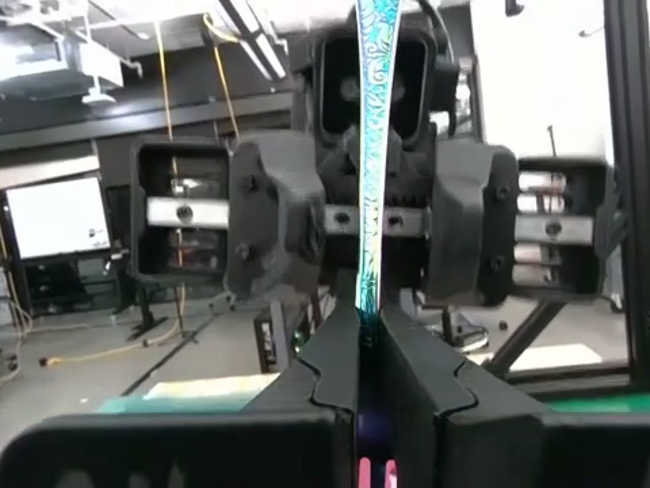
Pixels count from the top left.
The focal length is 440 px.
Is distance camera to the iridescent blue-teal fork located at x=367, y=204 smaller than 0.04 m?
no
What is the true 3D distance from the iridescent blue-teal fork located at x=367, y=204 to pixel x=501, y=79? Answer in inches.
Roughly 188.8 in.
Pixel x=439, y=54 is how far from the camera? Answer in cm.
Its depth is about 18.3 cm.
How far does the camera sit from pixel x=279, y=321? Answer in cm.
Its depth is about 198.0 cm.
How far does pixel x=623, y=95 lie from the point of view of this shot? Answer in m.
It's about 0.511 m away.
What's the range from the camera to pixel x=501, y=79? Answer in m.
It's roughly 4.277 m from the lens.
